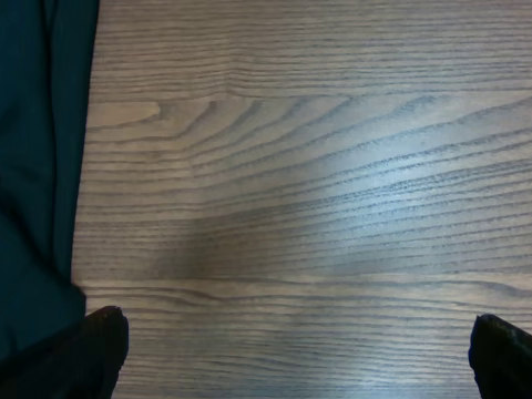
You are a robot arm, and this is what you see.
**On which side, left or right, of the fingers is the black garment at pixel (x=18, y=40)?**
Left

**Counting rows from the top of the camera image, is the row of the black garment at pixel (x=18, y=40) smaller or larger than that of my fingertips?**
Smaller

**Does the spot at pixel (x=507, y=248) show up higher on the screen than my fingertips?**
Yes

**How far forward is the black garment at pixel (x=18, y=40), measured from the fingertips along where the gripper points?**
190 millimeters

